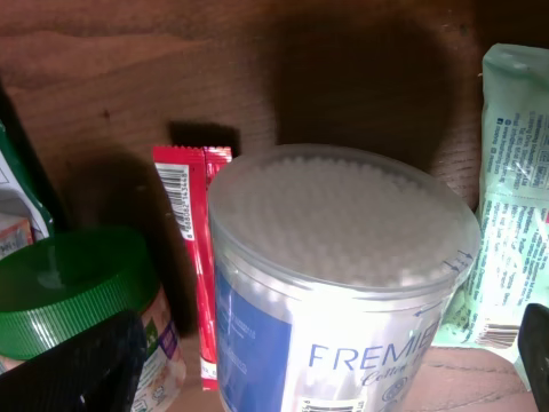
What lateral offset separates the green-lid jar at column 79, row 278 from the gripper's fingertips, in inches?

left: 3.9 in

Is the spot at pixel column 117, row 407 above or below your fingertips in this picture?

below

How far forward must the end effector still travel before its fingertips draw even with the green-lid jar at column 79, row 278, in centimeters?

4.8 cm

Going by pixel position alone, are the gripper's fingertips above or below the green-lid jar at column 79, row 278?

below

